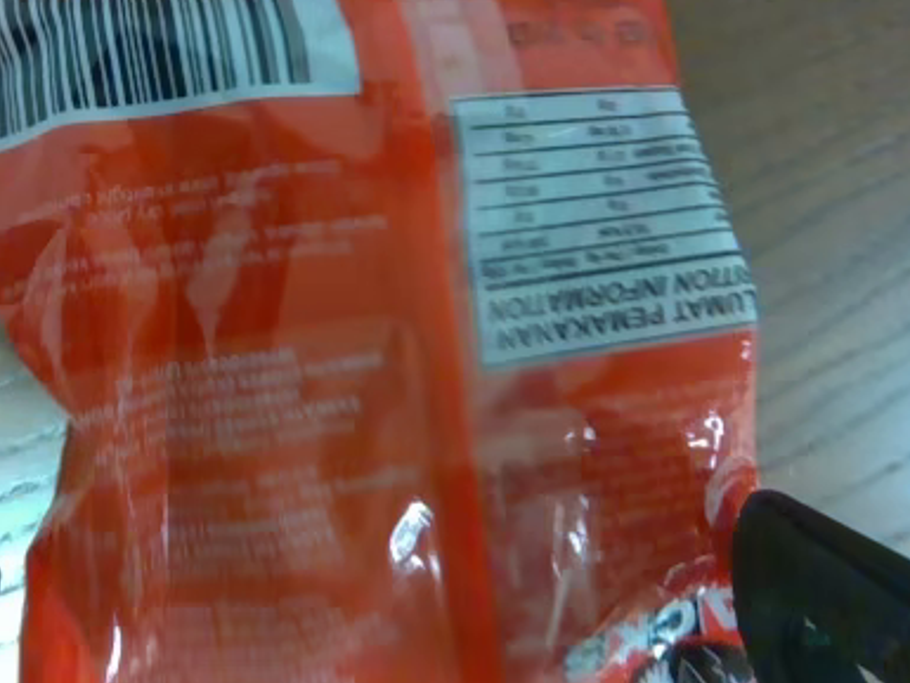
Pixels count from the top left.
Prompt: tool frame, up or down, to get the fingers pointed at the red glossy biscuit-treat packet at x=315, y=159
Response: up

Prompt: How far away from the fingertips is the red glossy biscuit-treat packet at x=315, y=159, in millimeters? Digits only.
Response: 49

